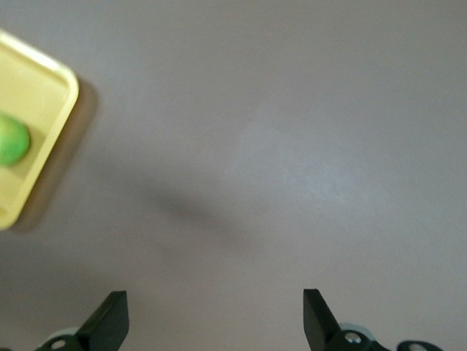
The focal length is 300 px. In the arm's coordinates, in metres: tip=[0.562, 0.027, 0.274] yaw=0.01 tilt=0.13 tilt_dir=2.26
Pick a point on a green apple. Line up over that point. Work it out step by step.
Green apple: at (8, 136)
Going straight down, the gripper lands at: (242, 224)
Error right in the picture ≈ -0.317 m
Error up in the picture ≈ 0.129 m
Picture right, in the arm's axes = (cos(yaw), sin(yaw)) = (cos(0.01), sin(0.01)) = (1.000, 0.010)
Picture up, in the arm's axes = (-sin(yaw), cos(yaw)) = (-0.010, 1.000)
Move = error right × picture right + error up × picture up = -0.317 × (1.000, 0.010) + 0.129 × (-0.010, 1.000) = (-0.318, 0.126) m
Target = tip + move = (0.562, 0.027) + (-0.318, 0.126) = (0.244, 0.153) m
Distance to move = √((-0.318)² + 0.126²) = 0.342 m
Lined up to begin with (within 0.02 m)? 0.342 ≥ 0.02, so no
